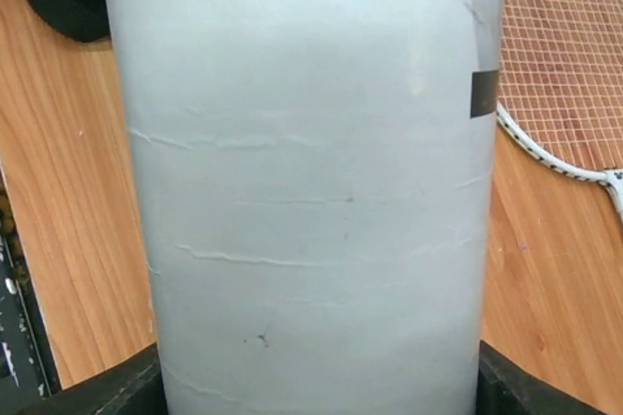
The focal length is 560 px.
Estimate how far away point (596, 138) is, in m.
0.406
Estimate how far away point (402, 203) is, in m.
0.074
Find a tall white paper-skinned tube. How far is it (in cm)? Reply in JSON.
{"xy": [310, 68], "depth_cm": 6.6}
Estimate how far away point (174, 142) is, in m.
0.073
